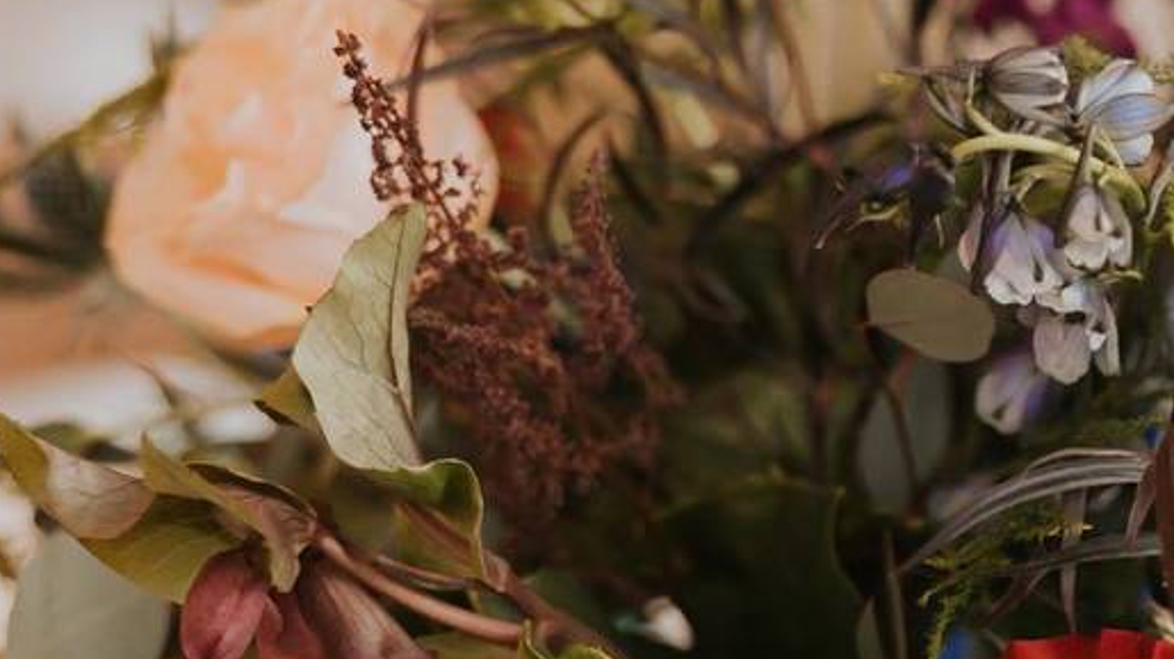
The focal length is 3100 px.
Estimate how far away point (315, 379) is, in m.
0.39
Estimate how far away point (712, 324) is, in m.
0.53
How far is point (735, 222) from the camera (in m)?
0.53
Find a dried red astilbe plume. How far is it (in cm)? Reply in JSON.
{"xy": [516, 329], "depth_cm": 45.1}
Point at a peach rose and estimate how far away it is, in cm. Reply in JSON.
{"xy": [272, 156], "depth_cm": 47.0}
